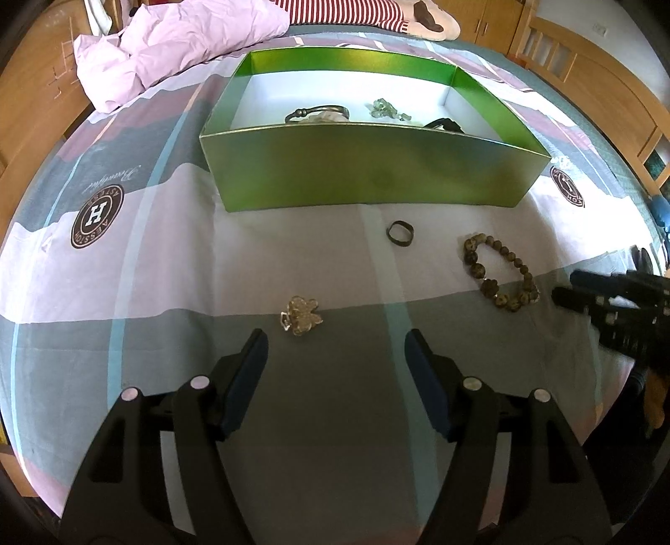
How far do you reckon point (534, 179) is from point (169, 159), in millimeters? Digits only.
363
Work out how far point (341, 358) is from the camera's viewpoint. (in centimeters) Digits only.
14.1
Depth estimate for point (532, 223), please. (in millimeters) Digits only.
206
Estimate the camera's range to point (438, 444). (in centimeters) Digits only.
11.7
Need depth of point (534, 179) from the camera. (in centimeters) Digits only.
17.6
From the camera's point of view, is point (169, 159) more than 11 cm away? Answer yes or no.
Yes
